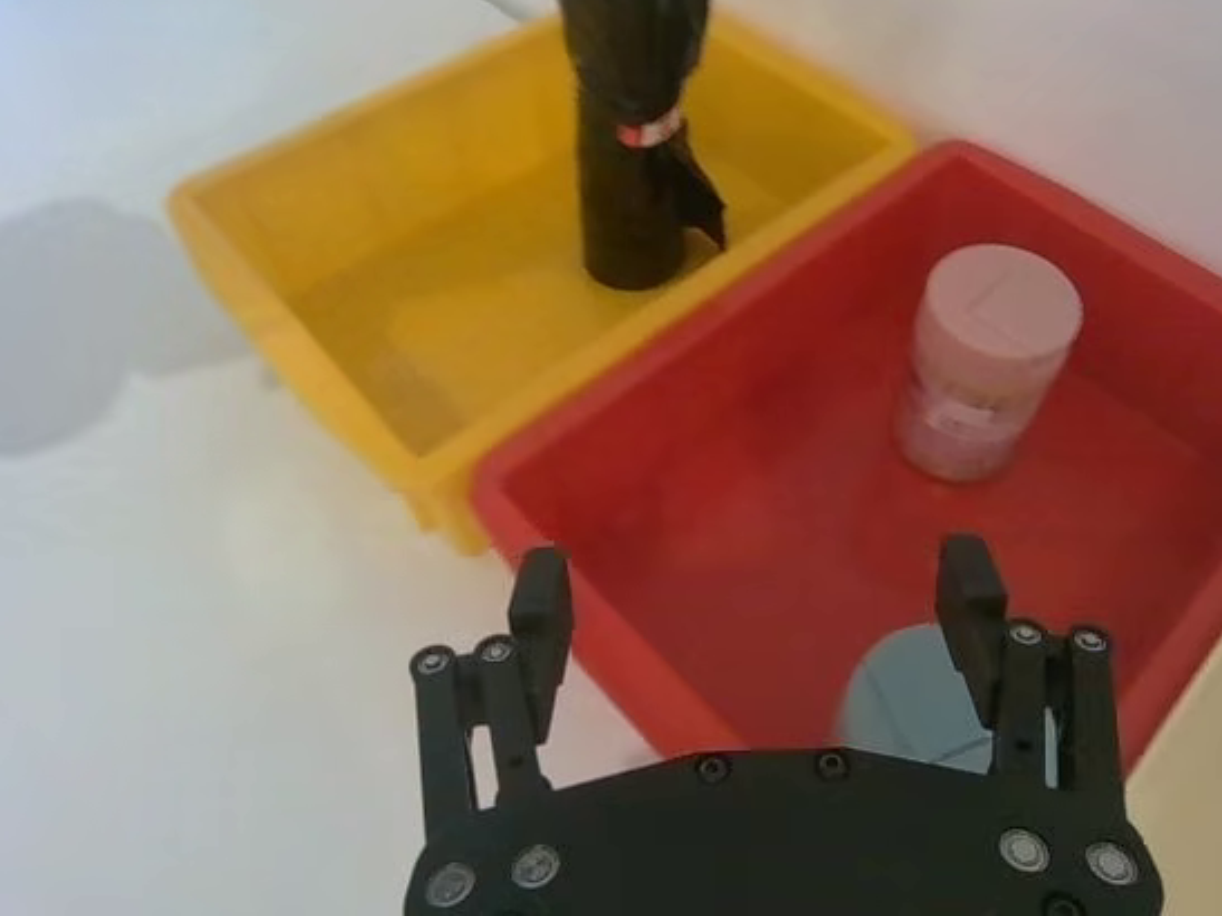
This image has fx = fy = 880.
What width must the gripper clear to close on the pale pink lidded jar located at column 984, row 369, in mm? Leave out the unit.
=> 47
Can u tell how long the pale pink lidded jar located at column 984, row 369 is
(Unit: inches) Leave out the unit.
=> 3.5
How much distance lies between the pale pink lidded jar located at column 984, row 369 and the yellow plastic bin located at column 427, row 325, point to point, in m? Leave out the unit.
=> 0.232
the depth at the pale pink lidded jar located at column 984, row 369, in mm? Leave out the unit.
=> 276
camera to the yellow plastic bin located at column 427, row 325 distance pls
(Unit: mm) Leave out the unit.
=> 376
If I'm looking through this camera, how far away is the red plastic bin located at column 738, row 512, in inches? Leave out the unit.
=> 12.8
